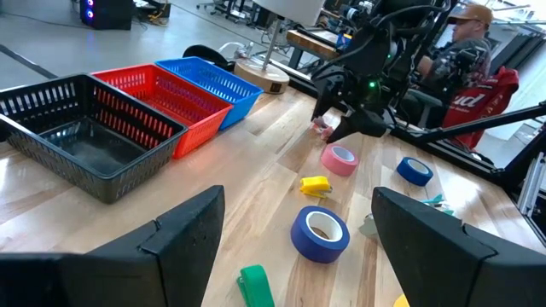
Operator: Does dragging the black basket at (91, 133) rightward take it away from the middle of the image?
Robot: no
Operator: Cutting away the image from the bottom up, is the pink tape roll at (339, 160) gone before the blue tape roll at (319, 248)?
Robot: no
Operator: If a sensor reports each object's distance from the lens in meters, which reading would be higher, the pink tape roll at (339, 160) or the blue tape roll at (319, 248)?
Robot: the pink tape roll
Operator: After the wrist spins the camera 180 degrees about its viewing axis, where does the black basket at (91, 133) appear, left or right?
Robot: right
Operator: Taking image rows numbered from the bottom, is the row of the pink tape roll at (339, 160) minus the row of the blue tape roll at (319, 248) negative or positive?
Robot: positive
